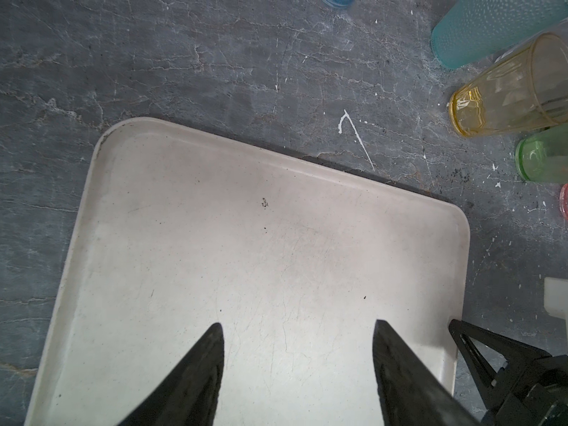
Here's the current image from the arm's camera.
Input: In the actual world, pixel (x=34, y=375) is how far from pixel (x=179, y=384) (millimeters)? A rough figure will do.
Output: about 193 millimetres
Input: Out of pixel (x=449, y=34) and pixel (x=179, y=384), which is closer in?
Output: pixel (x=179, y=384)
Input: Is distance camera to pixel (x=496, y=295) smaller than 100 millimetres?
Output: no
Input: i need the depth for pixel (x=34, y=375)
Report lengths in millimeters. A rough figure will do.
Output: about 182 millimetres
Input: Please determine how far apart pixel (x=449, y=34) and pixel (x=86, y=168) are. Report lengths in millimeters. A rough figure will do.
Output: about 383 millimetres
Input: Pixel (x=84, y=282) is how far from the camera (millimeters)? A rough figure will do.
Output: about 189 millimetres
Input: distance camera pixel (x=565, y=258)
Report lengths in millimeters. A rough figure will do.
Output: about 358 millimetres
